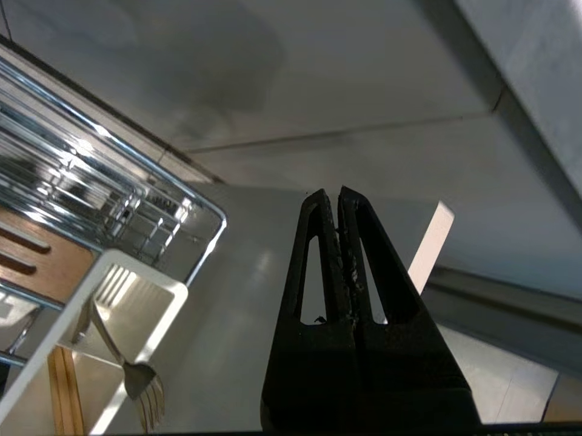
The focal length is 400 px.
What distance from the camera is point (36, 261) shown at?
0.29 meters

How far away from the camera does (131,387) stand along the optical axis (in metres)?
0.30

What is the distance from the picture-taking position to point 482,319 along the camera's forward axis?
540mm

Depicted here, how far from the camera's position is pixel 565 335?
460 mm

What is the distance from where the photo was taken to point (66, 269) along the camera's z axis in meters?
0.30

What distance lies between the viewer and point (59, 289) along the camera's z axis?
29.6 cm
